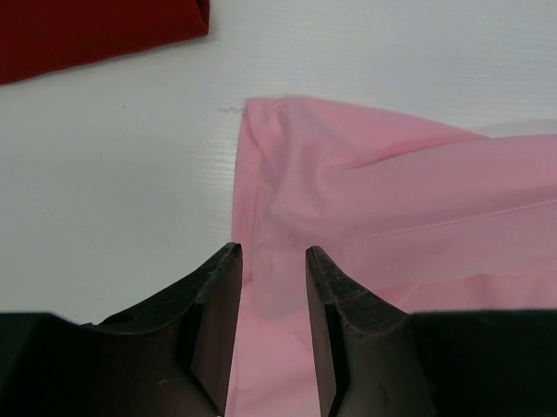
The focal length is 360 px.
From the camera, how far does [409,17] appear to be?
0.768ft

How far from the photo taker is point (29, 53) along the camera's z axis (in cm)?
26.9

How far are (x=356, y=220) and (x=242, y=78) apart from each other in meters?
0.128

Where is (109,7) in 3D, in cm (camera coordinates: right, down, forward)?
(-11.5, -13.7, 24.7)

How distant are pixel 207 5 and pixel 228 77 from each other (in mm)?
51

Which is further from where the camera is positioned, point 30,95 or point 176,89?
point 30,95

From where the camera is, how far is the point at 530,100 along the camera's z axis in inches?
8.82

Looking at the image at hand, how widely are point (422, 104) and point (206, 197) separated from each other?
0.536 feet

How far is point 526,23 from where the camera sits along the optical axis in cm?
22.2

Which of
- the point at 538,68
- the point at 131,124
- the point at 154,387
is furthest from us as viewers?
the point at 131,124

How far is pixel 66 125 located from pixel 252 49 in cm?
15.8

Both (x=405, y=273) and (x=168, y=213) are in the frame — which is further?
(x=168, y=213)

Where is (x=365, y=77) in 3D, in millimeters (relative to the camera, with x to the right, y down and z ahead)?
(58, -89, 242)

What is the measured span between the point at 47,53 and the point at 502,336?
32.5cm

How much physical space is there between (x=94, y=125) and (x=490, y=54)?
0.935 ft

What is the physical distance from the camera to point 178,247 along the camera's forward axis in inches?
10.81

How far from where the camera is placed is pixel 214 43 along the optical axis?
0.849ft

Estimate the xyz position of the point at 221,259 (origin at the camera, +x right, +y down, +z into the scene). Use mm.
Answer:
(-19, 17, 121)

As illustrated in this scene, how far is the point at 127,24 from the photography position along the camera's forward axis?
0.248m

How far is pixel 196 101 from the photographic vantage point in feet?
0.867

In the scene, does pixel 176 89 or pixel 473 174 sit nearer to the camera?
pixel 473 174

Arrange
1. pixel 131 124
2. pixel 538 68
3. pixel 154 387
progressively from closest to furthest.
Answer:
pixel 154 387
pixel 538 68
pixel 131 124

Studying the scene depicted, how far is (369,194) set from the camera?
247mm
